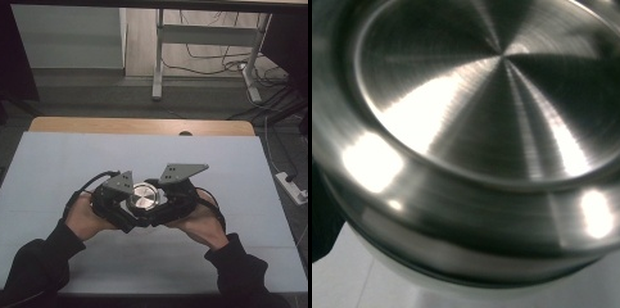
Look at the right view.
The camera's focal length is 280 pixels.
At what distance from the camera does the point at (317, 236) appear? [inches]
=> 3.1 in.
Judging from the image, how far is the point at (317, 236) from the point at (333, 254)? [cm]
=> 13.0 cm.
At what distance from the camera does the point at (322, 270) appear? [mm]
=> 183 mm.
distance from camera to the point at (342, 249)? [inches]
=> 7.5 in.
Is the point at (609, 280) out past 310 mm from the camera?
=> No.
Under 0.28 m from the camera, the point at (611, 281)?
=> Yes.
